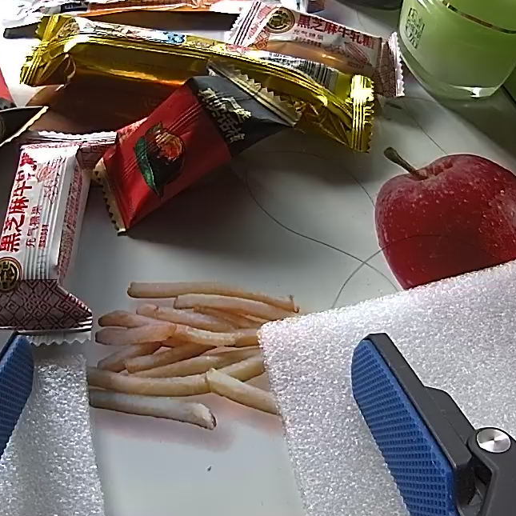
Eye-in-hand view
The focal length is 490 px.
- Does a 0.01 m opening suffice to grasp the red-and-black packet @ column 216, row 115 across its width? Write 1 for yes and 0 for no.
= 0
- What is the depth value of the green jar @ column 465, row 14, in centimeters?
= 16.3
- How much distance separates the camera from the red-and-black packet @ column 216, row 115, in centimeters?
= 14.4
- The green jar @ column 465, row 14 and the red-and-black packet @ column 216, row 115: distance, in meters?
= 0.115
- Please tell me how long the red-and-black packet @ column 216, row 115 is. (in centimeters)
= 6.0
